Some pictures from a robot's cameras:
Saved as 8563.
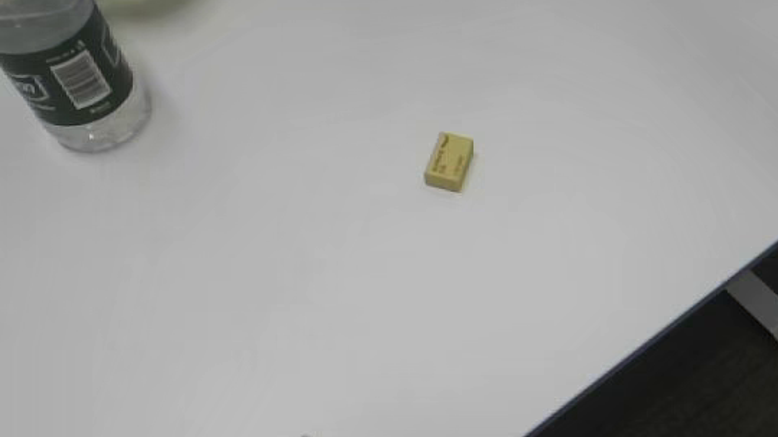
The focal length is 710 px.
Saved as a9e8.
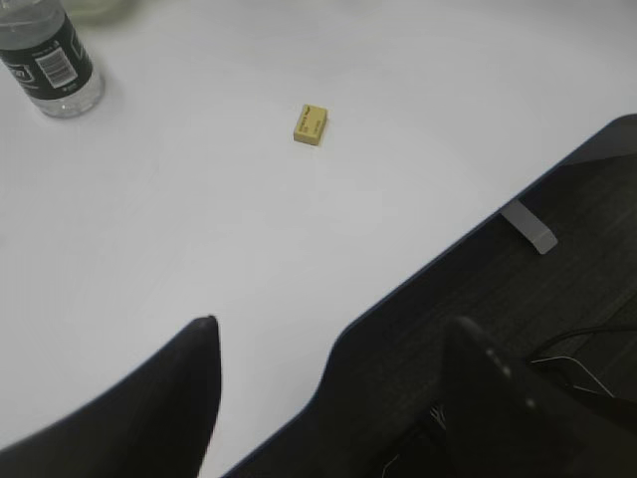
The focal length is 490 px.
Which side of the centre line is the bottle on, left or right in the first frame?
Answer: Left.
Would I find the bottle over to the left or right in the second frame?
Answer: Left.
